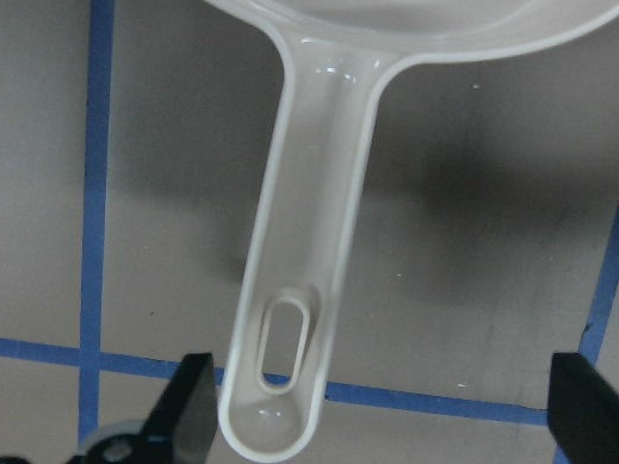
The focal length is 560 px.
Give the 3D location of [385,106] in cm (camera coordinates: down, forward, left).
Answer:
(-5.4, 23.7, -3.3)

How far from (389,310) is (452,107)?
3.82 inches

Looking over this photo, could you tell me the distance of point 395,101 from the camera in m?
0.237

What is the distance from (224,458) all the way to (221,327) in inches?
2.82

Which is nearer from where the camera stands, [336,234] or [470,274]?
[336,234]

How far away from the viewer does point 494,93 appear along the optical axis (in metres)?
0.234

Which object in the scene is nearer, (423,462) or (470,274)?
(470,274)

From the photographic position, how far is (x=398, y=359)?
268 millimetres

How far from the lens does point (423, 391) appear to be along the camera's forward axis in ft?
0.891

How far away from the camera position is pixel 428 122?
23.8 centimetres

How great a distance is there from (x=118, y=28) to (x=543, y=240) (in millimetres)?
206

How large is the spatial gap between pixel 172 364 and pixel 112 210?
0.258 feet

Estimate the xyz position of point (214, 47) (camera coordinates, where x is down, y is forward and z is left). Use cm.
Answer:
(-7.7, 23.5, 4.0)

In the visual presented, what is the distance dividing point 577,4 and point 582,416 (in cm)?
16.1

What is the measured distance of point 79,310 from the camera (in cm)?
26.9

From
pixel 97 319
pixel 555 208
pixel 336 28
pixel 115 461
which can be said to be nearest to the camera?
pixel 115 461

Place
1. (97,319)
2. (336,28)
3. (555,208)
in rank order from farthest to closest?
1. (97,319)
2. (555,208)
3. (336,28)

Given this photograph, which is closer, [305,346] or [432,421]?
[305,346]

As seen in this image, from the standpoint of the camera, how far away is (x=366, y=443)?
11.04 inches

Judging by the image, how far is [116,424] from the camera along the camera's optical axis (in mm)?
277

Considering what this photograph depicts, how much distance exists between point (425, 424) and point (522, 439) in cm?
5.1

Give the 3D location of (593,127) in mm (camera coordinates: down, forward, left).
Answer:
(-46, 235, -123)

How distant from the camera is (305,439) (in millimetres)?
167
